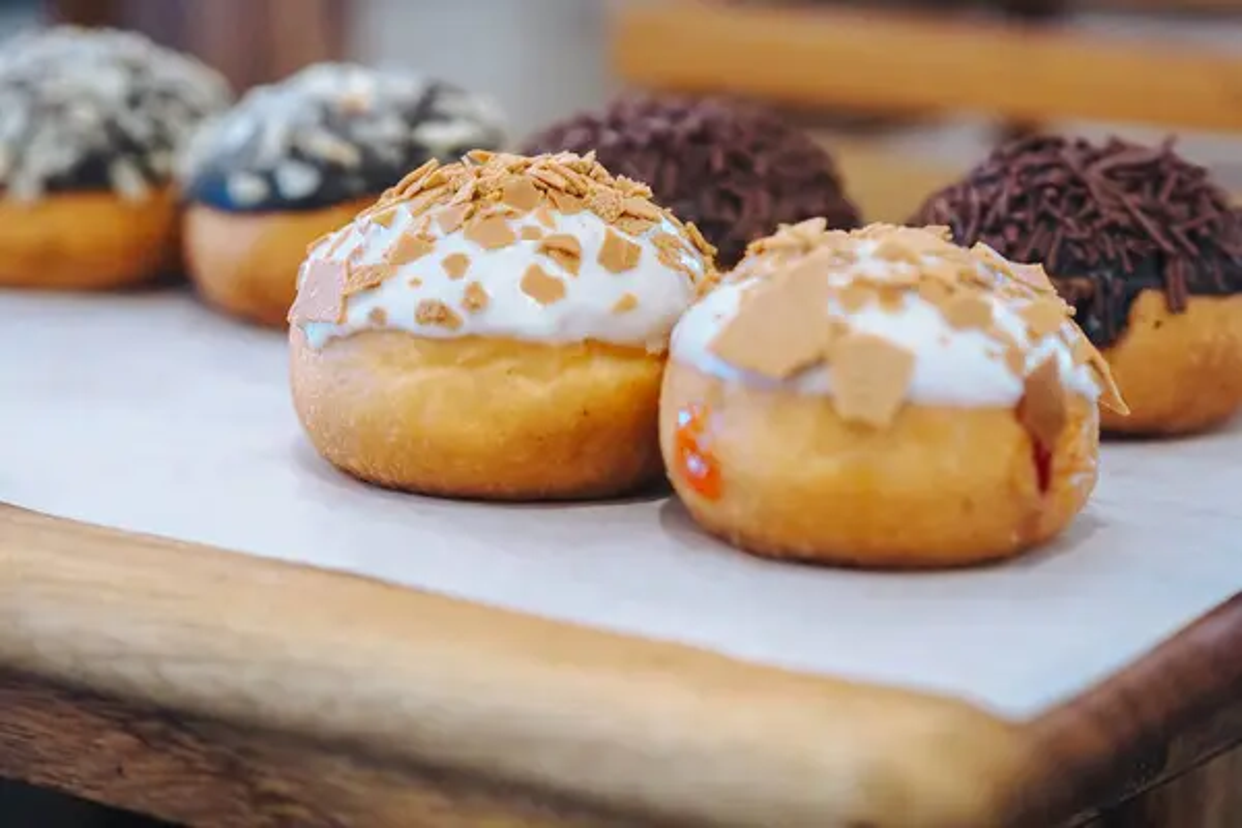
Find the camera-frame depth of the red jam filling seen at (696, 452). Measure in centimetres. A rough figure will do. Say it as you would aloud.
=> Fifty-four centimetres
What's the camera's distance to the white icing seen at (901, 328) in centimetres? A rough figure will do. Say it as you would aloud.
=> Fifty-three centimetres
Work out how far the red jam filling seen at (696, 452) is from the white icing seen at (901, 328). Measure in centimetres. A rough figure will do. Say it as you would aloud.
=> Five centimetres
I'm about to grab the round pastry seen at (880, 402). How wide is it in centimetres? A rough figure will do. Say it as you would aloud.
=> Eight centimetres
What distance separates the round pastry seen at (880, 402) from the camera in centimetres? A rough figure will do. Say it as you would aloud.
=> Fifty-two centimetres
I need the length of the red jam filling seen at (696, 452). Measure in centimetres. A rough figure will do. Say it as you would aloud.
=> Two centimetres
